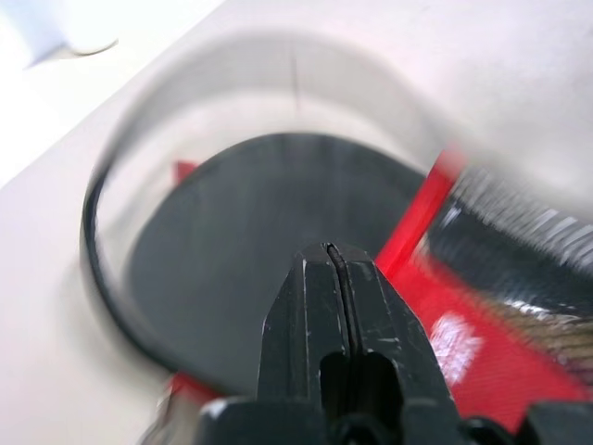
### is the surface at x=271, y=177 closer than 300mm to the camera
yep

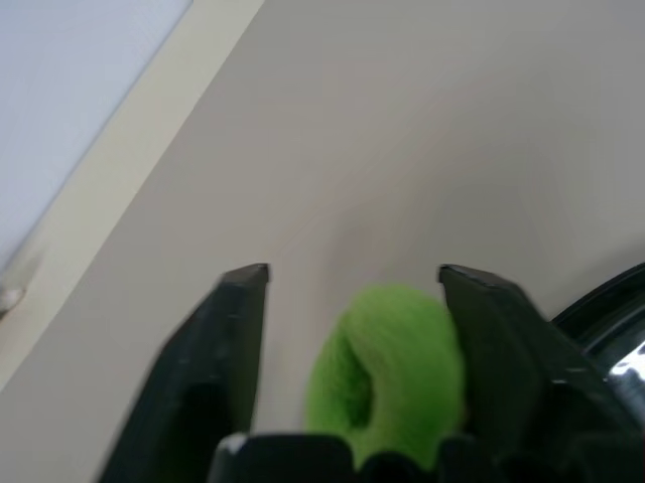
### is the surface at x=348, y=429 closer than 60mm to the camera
nope

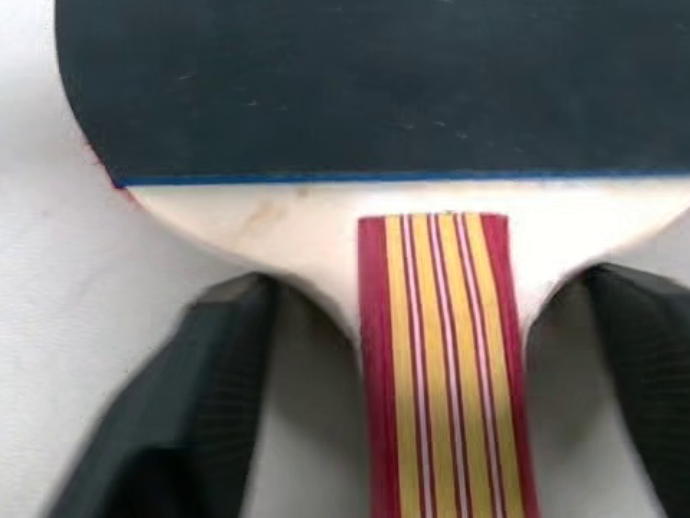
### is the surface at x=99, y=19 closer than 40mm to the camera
nope

